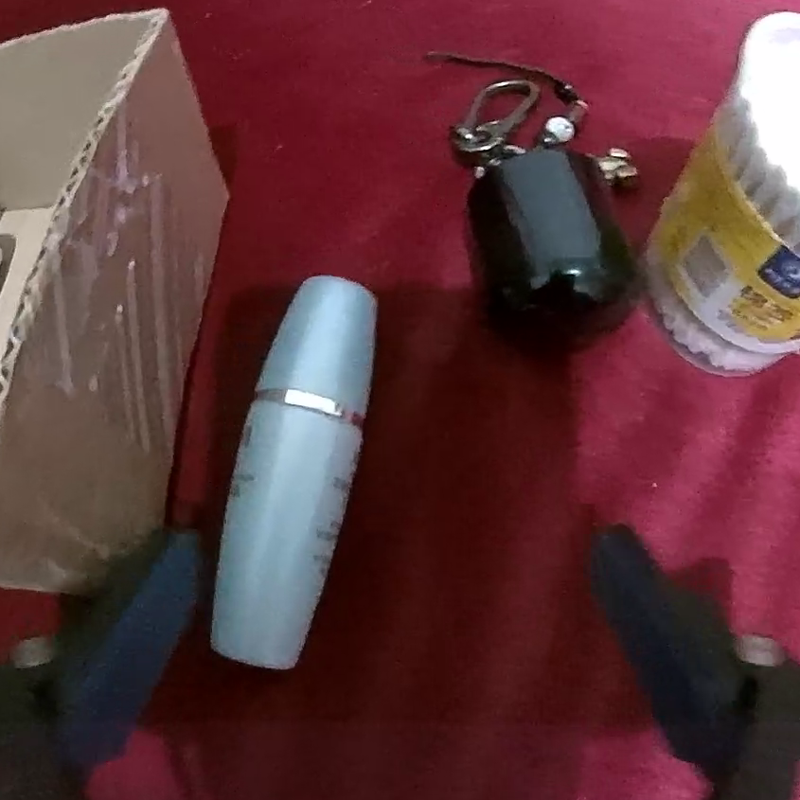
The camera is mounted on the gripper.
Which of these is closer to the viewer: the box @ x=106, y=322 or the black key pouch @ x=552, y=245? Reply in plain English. Checking the box @ x=106, y=322 against the black key pouch @ x=552, y=245, the one with less depth is the box.
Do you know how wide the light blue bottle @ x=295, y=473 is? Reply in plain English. Side to side, the width of the light blue bottle @ x=295, y=473 is about 1.0 inches.
